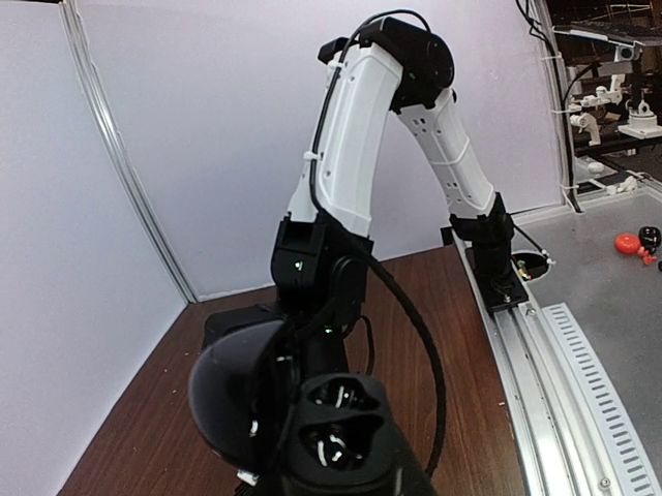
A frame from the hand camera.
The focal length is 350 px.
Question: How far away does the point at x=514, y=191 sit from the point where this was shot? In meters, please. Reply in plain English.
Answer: Seen from the camera, the point at x=514, y=191 lies at a depth of 0.696 m.

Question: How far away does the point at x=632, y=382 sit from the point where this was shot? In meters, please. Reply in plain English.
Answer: Seen from the camera, the point at x=632, y=382 lies at a depth of 0.283 m.

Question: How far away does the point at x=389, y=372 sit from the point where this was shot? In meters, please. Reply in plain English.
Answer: Seen from the camera, the point at x=389, y=372 lies at a depth of 0.464 m.

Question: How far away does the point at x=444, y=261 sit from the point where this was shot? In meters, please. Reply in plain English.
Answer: Seen from the camera, the point at x=444, y=261 lies at a depth of 0.667 m.

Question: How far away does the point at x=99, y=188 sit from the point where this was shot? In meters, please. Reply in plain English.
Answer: Seen from the camera, the point at x=99, y=188 lies at a depth of 0.705 m.

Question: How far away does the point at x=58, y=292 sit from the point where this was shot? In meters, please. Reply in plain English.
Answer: Seen from the camera, the point at x=58, y=292 lies at a depth of 0.542 m.

